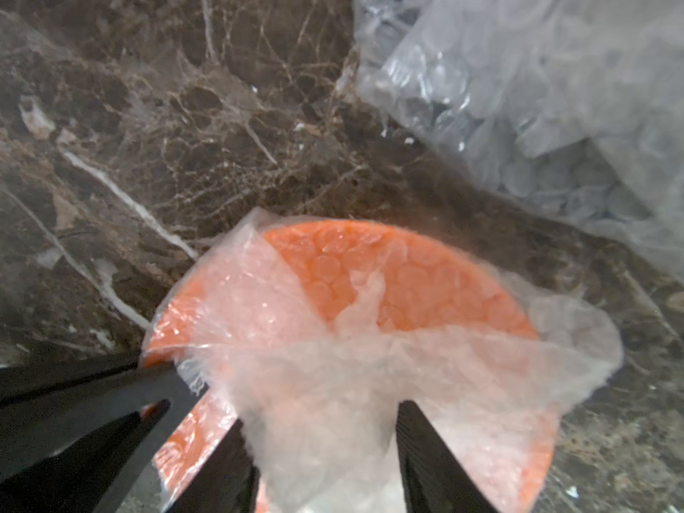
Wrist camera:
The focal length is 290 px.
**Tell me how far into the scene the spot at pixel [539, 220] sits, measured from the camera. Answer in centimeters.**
10.5 centimeters.

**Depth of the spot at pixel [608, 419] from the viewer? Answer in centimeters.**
11.9 centimeters.

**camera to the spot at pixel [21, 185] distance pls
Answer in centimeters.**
Approximately 11.9 centimeters.

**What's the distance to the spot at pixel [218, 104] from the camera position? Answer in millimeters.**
It's 105 millimeters away.

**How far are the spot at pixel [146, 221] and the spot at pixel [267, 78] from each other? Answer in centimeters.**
Roughly 7.4 centimeters.

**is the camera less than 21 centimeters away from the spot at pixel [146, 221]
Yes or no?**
Yes.

